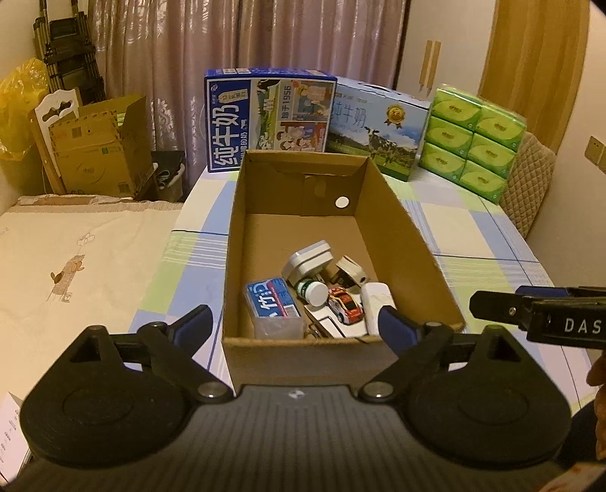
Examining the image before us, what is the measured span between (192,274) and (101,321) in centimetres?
42.0

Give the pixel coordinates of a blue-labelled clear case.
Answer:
(274, 307)

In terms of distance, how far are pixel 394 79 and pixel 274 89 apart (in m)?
1.17

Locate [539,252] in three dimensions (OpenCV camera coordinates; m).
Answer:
(1.039, 0.054, 0.873)

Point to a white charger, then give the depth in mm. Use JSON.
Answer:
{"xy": [309, 259], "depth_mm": 362}

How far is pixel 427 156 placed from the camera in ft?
2.36

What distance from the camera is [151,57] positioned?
4.097 feet

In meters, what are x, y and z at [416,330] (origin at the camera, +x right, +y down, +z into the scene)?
(0.045, 0.034, 0.095)

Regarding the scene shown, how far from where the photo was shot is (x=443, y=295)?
0.826 feet

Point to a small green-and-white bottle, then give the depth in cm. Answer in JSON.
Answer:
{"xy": [313, 290], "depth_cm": 35.0}

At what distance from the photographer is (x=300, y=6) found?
1128 millimetres

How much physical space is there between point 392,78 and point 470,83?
2.468ft

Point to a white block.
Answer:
(373, 307)

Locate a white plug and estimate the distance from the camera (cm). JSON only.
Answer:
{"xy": [350, 270], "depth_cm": 37.6}

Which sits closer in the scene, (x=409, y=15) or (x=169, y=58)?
(x=409, y=15)

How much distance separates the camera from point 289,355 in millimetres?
203

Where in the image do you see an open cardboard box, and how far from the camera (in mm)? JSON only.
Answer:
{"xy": [409, 242], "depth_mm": 329}

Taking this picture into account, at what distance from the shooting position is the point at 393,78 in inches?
52.60

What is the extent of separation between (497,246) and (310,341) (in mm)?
551

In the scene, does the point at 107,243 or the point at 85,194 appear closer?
the point at 107,243

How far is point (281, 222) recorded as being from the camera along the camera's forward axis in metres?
0.51

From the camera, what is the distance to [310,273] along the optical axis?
36.9 centimetres
